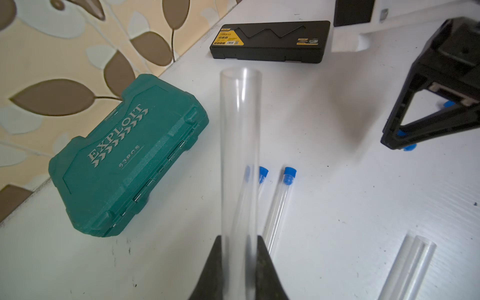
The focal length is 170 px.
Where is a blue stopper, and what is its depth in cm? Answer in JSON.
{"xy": [290, 172], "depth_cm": 22.8}
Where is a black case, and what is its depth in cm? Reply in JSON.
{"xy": [284, 41], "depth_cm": 33.1}
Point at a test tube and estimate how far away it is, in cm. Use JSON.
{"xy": [239, 278], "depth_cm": 7.3}
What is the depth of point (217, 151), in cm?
28.2
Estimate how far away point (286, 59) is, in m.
0.34
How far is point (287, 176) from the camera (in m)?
0.23
